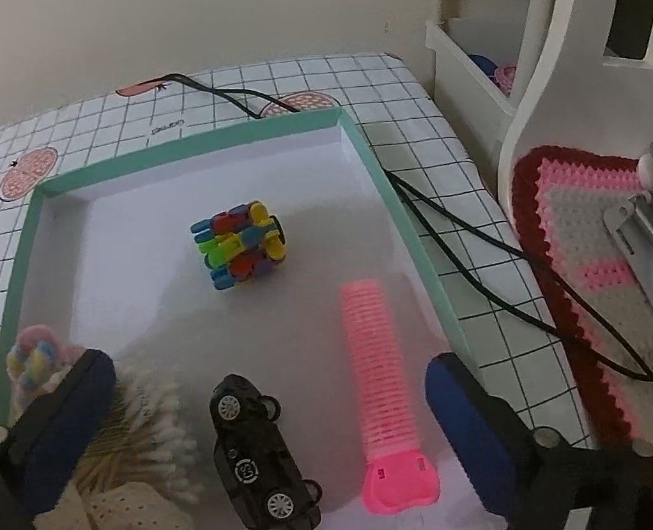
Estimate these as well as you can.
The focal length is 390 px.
How far into the scene is the green-rimmed tray seen at (x=20, y=264), counting from the camera? Answer in a sentence.
Its depth is about 18.7cm.
whether the black toy car seen at (x=263, y=458) is farther from the viewer than pixel (x=508, y=421)
Write 1 for yes and 0 for no.
1
I want to know how far pixel (x=489, y=143) is from the camera. Answer in a sentence.
Pixel (x=489, y=143) sits about 35.5cm away.
I want to know how far pixel (x=398, y=71) is from the camera. Answer in a sentence.
That's 34.9cm.
Of pixel (x=72, y=506) and pixel (x=186, y=338), is the latter farther from the camera? Write 1 for yes and 0 for no.
1
How far does pixel (x=460, y=179) lie from the point of view of this shot? Tell me briefly.
26.2cm, roughly.
